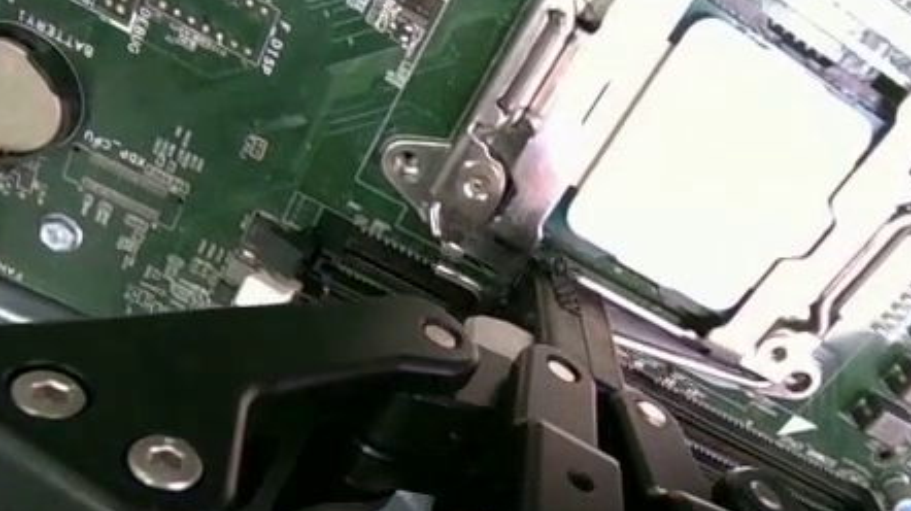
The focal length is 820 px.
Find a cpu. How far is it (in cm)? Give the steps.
Position in the image: (724, 159)
Edges: (655, 279), (797, 65)
Size in pixels = sqrt((797 - 655)^2 + (279 - 65)^2) = 257 px
True size ≈ 4.4 cm
Distance = focal length * true size / size in pixels = 820 * 4.4 / 257 = 14.0 cm
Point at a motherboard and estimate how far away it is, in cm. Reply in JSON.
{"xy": [248, 66], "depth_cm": 14.3}
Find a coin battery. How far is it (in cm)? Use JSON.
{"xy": [9, 91], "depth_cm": 13.9}
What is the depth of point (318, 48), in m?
0.141
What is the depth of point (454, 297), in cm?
16.3
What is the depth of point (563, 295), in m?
0.150
